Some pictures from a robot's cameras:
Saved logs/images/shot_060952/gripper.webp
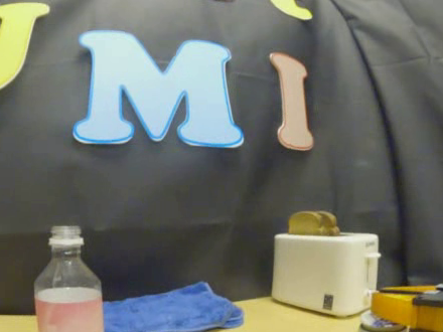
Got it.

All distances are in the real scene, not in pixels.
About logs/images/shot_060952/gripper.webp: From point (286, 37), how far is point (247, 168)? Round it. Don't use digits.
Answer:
Fifty-six centimetres.
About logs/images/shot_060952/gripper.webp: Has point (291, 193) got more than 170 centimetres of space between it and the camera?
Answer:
Nope.
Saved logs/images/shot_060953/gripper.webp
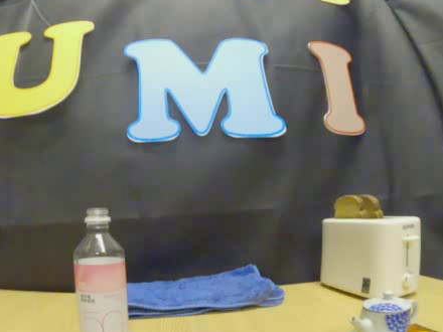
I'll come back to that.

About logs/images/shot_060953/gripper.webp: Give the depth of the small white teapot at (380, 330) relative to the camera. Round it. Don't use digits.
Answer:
Thirty centimetres.
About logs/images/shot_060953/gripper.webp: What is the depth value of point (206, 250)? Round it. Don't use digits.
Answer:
Seventy-three centimetres.
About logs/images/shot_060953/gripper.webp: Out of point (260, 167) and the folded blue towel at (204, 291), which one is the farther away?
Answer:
Point (260, 167).
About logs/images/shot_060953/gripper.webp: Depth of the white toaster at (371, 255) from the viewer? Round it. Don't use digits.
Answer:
Fifty-six centimetres.
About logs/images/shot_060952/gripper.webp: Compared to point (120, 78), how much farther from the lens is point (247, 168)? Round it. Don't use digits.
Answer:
Eleven centimetres.
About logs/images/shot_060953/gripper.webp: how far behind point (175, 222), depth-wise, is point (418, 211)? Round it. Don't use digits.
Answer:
Sixteen centimetres.
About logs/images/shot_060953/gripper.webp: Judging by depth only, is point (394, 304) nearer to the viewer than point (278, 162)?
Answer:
Yep.
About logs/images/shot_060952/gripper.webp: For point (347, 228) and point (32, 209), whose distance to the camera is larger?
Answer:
Point (347, 228).
